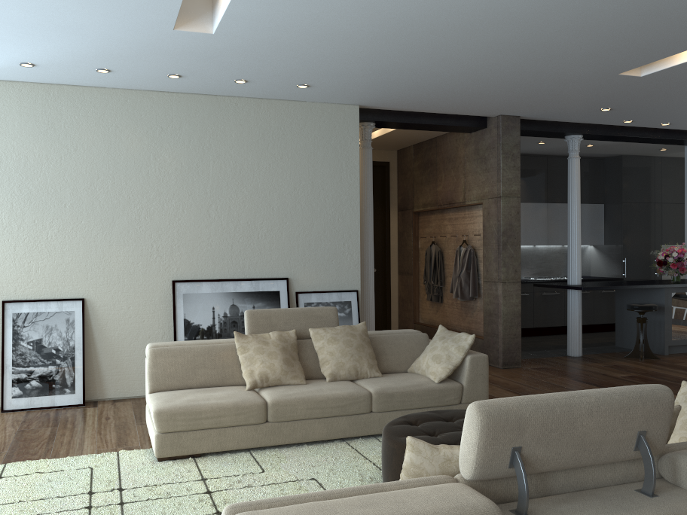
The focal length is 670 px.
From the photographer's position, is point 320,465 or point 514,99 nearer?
point 320,465

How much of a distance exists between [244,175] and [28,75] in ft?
7.06

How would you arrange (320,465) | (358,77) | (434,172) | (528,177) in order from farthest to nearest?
(528,177)
(434,172)
(358,77)
(320,465)

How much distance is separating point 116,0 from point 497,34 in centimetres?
265

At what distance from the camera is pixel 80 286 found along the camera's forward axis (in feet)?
20.7

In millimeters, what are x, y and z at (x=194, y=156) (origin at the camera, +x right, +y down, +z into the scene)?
(-1485, -1011, 6664)

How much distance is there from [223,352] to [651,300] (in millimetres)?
6352

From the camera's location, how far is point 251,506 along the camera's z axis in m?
1.93

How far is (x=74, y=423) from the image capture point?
18.2 feet

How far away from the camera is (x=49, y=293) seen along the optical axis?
622cm

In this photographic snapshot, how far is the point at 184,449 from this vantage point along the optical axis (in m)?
4.49

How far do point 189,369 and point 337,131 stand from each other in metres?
3.26

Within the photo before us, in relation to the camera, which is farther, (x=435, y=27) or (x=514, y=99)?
(x=514, y=99)

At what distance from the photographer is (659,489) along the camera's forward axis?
2302mm

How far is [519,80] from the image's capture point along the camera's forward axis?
6.25m

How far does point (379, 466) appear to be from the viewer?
4330 mm

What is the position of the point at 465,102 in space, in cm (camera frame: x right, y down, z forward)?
(132, -167, 720)

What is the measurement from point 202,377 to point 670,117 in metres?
6.43

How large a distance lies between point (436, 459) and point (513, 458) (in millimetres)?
255

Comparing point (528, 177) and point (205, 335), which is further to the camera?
point (528, 177)

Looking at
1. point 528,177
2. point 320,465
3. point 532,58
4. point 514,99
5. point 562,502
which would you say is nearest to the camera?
point 562,502

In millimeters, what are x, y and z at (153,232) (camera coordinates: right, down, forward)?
(-1862, -247, 6532)

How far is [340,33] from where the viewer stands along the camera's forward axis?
191 inches
